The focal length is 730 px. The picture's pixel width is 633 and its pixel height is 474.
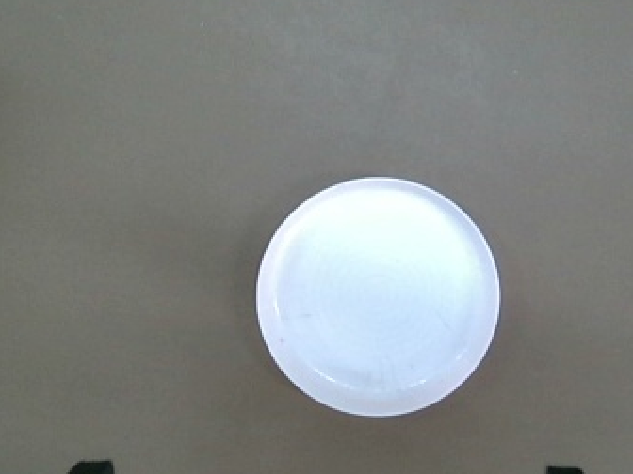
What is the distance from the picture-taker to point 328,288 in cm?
56.9

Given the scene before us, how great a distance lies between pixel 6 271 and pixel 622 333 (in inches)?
19.14

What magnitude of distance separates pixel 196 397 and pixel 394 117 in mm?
271

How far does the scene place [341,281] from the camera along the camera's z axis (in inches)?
22.33

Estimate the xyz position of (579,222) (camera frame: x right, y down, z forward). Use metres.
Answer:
(0.204, -0.011, 0.549)

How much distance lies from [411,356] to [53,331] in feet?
0.927

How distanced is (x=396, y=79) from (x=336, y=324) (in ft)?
0.638

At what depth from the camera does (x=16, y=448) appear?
611mm

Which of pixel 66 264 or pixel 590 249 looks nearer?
pixel 590 249

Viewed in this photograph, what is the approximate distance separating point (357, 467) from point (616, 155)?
0.321 m

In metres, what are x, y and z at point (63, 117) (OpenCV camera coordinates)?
(-0.193, -0.092, 0.576)

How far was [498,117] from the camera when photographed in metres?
0.545

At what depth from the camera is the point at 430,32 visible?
0.543 metres

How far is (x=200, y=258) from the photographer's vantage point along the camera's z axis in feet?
1.901

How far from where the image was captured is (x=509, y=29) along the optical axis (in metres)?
0.537

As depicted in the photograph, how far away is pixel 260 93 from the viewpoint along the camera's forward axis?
56.0 cm

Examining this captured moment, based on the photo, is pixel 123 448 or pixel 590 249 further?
pixel 123 448

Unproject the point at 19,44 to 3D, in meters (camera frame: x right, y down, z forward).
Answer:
(-0.225, -0.147, 0.572)

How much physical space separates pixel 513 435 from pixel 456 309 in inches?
4.48

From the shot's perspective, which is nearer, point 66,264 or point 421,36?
point 421,36

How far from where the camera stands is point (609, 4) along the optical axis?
528 millimetres
